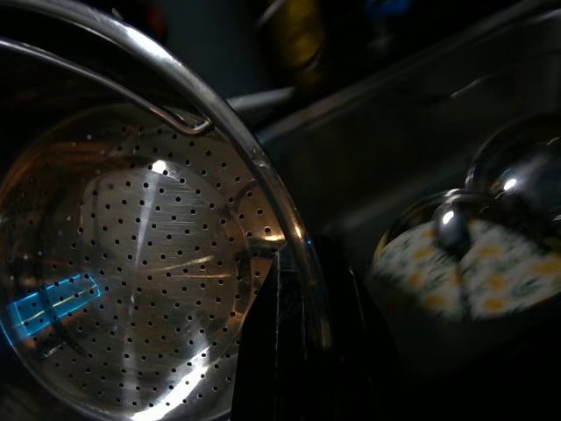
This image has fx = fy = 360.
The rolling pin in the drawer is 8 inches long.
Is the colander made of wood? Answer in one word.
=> No
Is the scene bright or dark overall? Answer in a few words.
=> Mostly dark
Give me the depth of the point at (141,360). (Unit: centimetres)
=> 15.6
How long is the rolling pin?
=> The rolling pin is 8 inches long.
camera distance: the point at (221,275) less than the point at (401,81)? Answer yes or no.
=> Yes
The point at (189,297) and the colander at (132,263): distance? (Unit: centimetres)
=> 2.8
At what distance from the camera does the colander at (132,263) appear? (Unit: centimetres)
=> 15.1
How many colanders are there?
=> Just one
